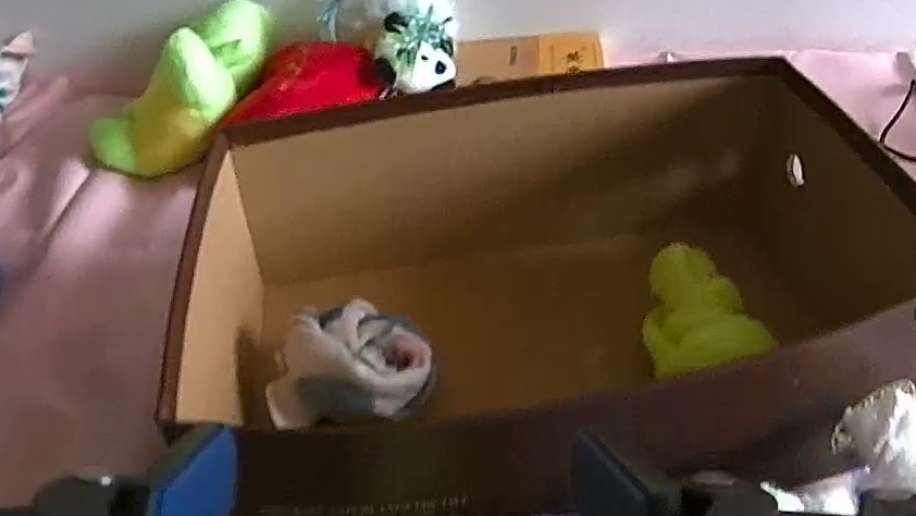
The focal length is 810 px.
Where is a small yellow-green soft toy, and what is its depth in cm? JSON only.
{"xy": [697, 315], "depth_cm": 36.4}
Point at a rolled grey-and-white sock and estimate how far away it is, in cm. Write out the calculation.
Position in the image: (355, 364)
Opposite edges: (279, 369), (433, 353)
Apparent span = sqrt((433 - 279)^2 + (369 - 353)^2) = 155 px
Real span ≈ 7.3 cm
Distance from the camera = focal length * real span / apparent span = 810 * 7.3 / 155 = 38.1 cm
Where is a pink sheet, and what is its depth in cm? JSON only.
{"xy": [28, 195], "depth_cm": 60.6}
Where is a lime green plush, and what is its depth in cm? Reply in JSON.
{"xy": [181, 102], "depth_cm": 57.8}
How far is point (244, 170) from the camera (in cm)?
42.7
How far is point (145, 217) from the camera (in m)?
0.573
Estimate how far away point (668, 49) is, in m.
0.678
